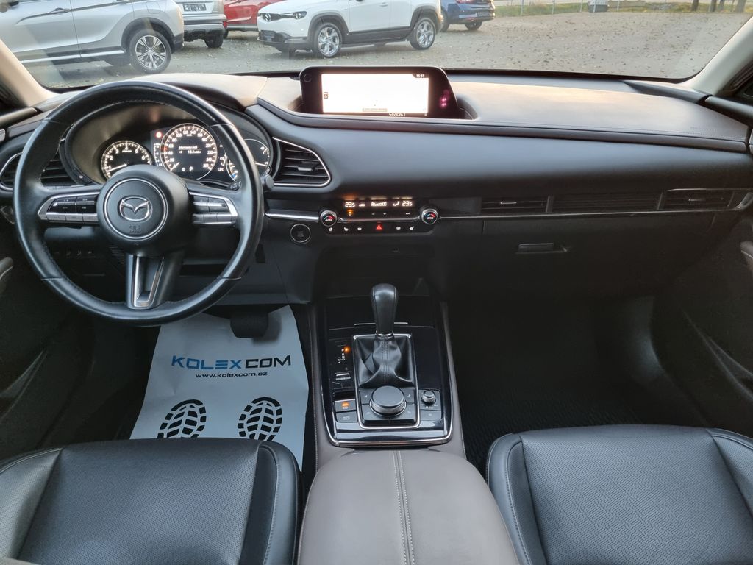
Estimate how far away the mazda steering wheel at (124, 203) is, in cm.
87.1
